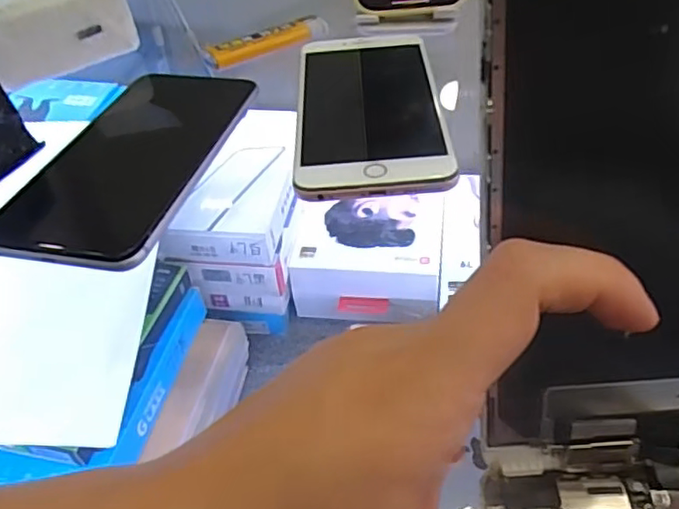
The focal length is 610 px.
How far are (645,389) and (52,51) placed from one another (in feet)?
1.234

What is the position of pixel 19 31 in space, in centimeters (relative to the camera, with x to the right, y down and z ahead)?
(-18.6, -13.0, 37.1)

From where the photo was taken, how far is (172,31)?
28.16 inches

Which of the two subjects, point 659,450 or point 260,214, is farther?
point 260,214

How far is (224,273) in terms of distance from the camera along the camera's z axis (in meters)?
0.532

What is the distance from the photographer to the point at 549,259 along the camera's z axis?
130 millimetres

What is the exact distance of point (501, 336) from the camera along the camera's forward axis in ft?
0.418

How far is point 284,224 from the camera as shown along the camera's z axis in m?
0.550

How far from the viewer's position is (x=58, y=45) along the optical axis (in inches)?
15.18

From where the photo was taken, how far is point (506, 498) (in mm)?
171

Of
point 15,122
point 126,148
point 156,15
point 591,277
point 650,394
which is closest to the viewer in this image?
point 591,277

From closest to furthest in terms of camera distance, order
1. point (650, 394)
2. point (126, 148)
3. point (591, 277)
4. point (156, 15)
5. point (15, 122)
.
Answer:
point (591, 277), point (650, 394), point (15, 122), point (126, 148), point (156, 15)

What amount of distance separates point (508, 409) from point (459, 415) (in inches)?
1.71

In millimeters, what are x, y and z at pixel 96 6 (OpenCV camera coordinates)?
(-150, -153, 391)

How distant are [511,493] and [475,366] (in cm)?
6.8

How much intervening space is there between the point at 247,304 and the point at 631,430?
43.0cm

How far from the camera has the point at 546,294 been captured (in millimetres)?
127

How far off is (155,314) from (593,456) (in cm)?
37.3

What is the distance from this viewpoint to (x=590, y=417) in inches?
6.47

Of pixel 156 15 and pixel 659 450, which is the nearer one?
pixel 659 450

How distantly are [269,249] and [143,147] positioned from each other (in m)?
0.126

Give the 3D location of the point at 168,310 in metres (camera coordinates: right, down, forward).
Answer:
(-0.134, 0.044, 0.488)
